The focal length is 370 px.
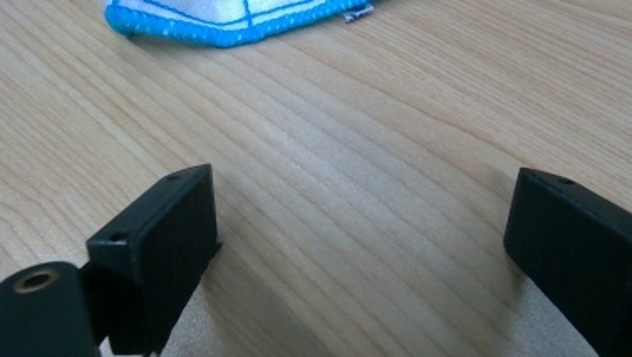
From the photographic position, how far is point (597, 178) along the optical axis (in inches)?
4.24

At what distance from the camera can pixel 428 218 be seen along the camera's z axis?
4.08 inches

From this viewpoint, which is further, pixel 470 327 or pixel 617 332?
pixel 470 327

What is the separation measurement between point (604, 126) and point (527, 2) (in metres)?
0.061

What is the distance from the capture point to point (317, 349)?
0.090 m

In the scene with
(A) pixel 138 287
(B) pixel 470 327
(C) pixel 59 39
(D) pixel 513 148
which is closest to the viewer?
(A) pixel 138 287

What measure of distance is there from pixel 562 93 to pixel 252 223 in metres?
0.113

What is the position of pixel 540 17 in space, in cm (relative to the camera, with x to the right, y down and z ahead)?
(8.9, -6.3, 13.9)

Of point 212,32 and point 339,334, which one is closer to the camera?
point 339,334

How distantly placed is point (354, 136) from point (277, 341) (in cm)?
6.3

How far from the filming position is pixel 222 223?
0.343ft

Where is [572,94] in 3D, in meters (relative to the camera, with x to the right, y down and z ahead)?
(0.088, -0.029, 0.122)

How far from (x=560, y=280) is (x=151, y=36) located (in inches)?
5.93

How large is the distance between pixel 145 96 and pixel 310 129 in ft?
0.194

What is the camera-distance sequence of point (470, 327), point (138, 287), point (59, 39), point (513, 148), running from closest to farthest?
point (138, 287)
point (470, 327)
point (513, 148)
point (59, 39)

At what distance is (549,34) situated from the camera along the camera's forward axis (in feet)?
0.443

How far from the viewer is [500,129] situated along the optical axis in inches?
4.58

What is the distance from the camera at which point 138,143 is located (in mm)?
117

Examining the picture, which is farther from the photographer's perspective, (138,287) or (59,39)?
(59,39)

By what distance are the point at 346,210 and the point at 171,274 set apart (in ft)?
0.168

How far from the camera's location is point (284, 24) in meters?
0.136

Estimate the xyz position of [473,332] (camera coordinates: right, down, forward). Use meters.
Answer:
(0.039, 0.038, 0.090)

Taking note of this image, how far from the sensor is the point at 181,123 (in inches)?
4.74
